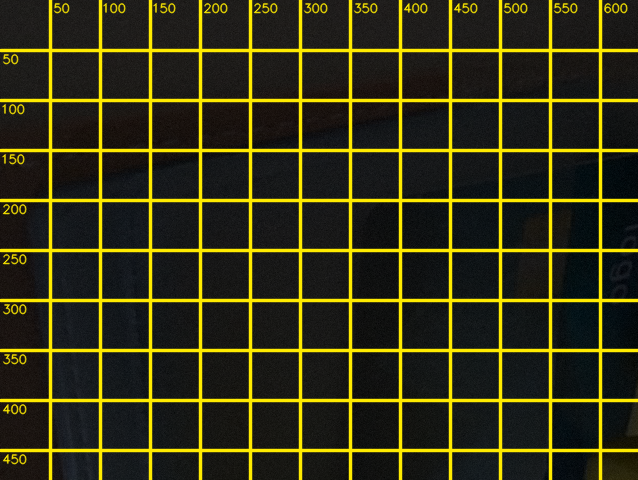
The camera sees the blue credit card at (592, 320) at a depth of 4.3 inches.
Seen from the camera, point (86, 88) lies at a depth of 2.7 inches.
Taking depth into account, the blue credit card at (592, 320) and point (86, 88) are 2.9 inches apart.
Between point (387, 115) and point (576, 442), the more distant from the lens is point (576, 442).
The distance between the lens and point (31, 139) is 2.5 inches.
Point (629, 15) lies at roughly 4.2 inches from the camera.
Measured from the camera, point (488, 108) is 3.5 inches away.
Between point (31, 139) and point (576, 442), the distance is 3.5 inches.
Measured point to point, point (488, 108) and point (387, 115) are 0.5 inches apart.
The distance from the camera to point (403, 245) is 3.3 inches.
